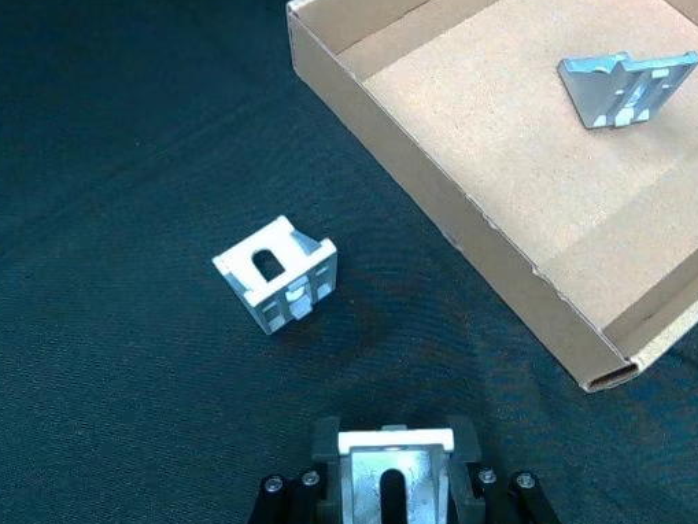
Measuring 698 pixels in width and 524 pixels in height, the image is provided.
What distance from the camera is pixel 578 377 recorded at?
20.9 centimetres

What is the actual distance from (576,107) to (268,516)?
22.8 centimetres

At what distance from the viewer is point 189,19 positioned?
27.5 centimetres

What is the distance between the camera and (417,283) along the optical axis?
226mm

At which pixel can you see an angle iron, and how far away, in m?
(394, 502), 0.155 m

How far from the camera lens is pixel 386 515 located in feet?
0.507

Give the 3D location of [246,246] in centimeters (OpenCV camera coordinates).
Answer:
(-4.2, -0.7, 22.1)

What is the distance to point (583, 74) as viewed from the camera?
9.76 inches

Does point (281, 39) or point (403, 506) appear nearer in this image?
point (403, 506)

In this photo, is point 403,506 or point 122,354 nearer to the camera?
point 403,506

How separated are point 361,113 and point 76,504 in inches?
7.27

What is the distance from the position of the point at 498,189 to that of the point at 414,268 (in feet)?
0.180

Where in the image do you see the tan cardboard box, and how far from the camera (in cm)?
(435, 180), 21.1 cm

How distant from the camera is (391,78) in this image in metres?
0.263

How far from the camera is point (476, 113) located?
0.258 meters

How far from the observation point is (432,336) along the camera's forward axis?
0.217 metres

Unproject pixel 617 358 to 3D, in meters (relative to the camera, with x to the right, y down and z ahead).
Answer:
(0.089, 0.032, 0.178)

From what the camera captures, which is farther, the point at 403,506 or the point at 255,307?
the point at 255,307

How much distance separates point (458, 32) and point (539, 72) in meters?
0.046
